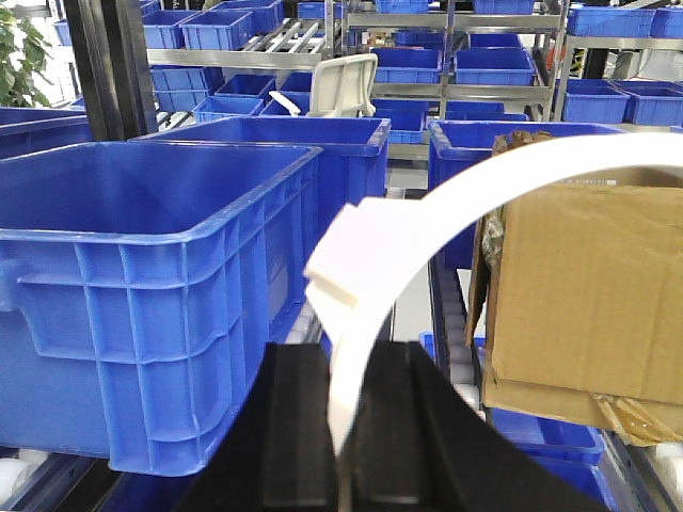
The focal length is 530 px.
<question>How far from the camera would you say the PVC pipe at (502,172) is?</question>
<answer>10.2 cm</answer>
<question>What's the camera's distance to the blue bin at (161,268)?</question>
<answer>29.9 cm</answer>
<question>For this image, determine the depth of the spot at pixel (649,385).</question>
<answer>39.1 cm</answer>
